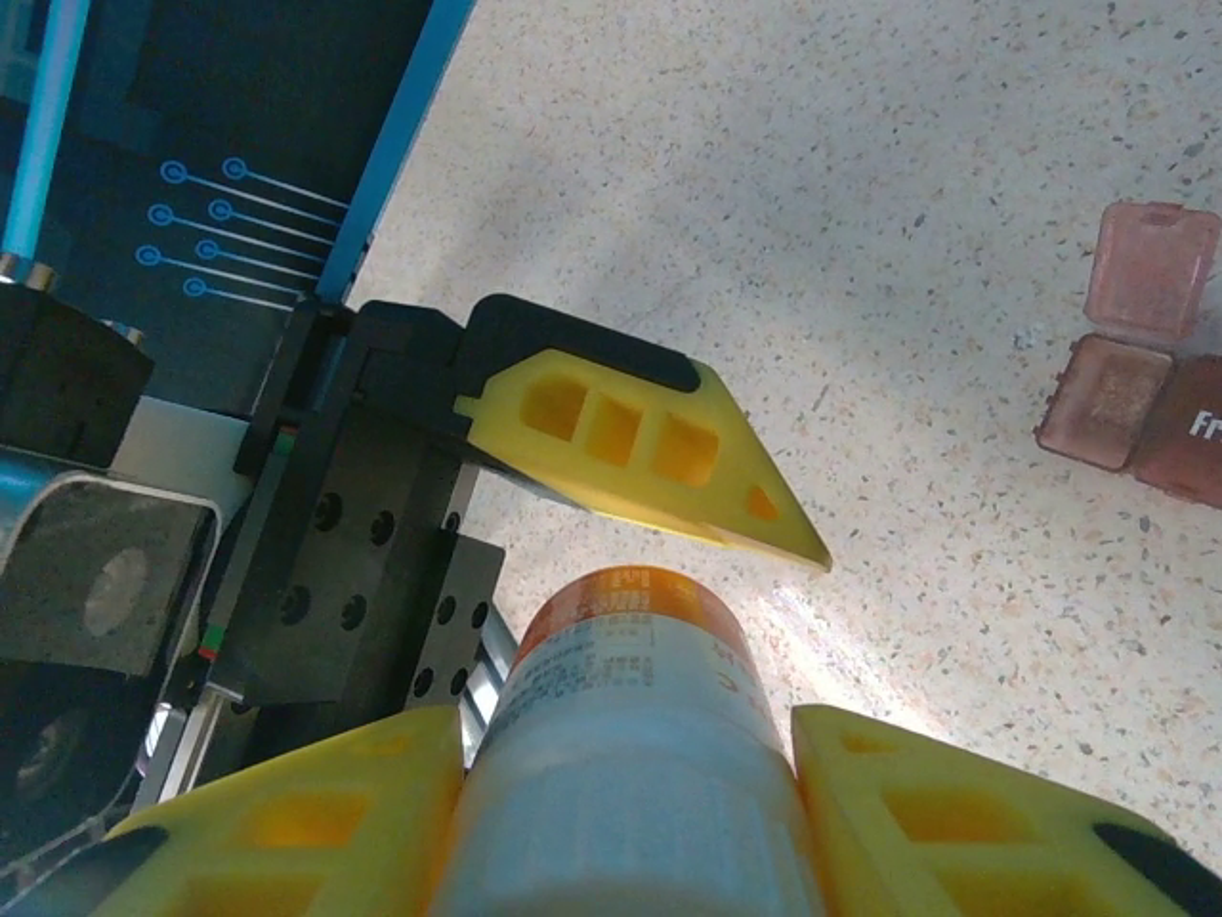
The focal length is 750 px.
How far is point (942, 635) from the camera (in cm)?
27.1
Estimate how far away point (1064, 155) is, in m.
0.257
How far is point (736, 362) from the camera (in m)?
0.345
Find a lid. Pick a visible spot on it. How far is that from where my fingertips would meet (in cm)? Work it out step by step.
Where the fingertips would meet: at (624, 744), depth ~ 9.3 cm
Lid: at (1156, 247), depth ~ 20.1 cm
Ahead = object depth - fingertip depth = 20.1 - 9.3 = 10.8 cm
Right of the fingertips ~ 14.6 cm
Down from the fingertips ~ -9.4 cm
Straight-line distance = sqrt(ahead**2 + right**2 + down**2) = sqrt(10.8**2 + 14.6**2 + (-9.4)**2) = 20.4 cm
